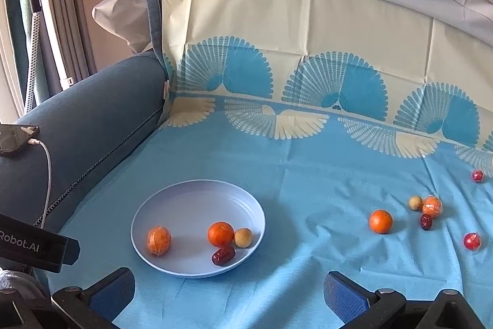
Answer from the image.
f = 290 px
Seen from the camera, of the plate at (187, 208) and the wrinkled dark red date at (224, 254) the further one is the plate.
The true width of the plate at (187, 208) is nineteen centimetres.
